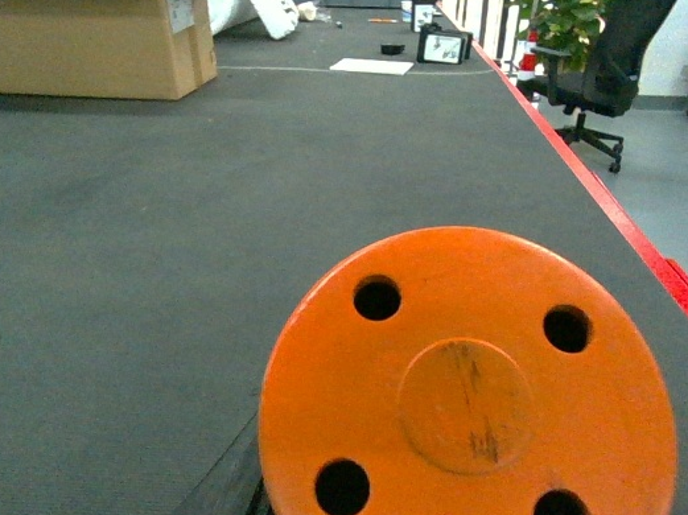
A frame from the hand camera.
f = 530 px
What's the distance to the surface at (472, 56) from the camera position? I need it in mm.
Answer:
About 1654 millimeters from the camera.
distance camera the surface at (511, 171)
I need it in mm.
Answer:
Maybe 851 millimeters.
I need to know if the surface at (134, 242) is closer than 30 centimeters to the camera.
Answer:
No
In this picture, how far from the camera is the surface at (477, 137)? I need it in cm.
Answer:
Roughly 98.4 centimeters.
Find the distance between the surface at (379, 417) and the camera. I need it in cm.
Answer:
It's 7.0 centimeters away.
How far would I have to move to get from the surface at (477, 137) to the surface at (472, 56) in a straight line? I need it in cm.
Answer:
Estimated: 79.8 centimeters.
